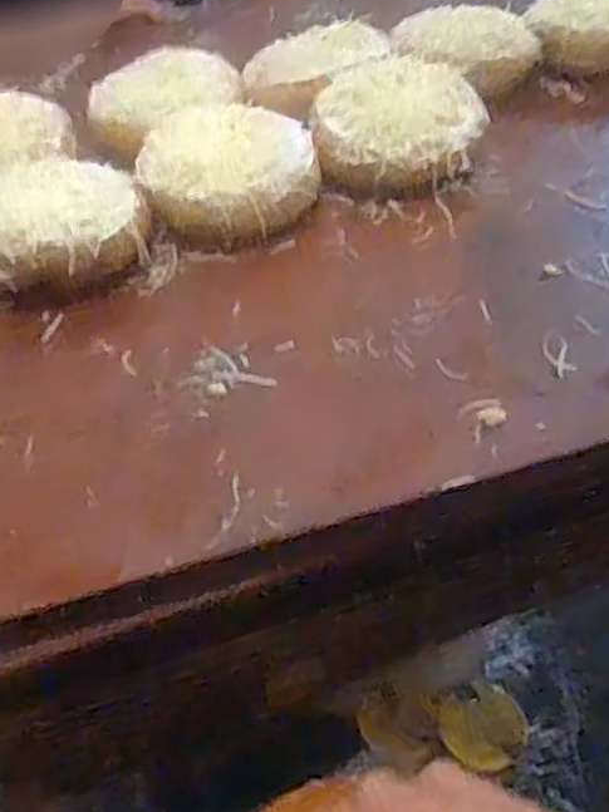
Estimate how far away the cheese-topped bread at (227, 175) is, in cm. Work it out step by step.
Endpoints: (134, 175), (321, 175)
True size ≈ 10.4 cm
Size in pixels = 321 - 134 = 187 px
Focal length ≈ 830 px
Distance = focal length × true size / size in pixels = 830 × 10.4 / 187 = 46.2 cm
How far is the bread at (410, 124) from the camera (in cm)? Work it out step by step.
Endpoints: (309, 121), (490, 121)
True size ≈ 10.5 cm
Size in pixels = 490 - 309 = 181 px
Distance = focal length × true size / size in pixels = 830 × 10.5 / 181 = 48.1 cm
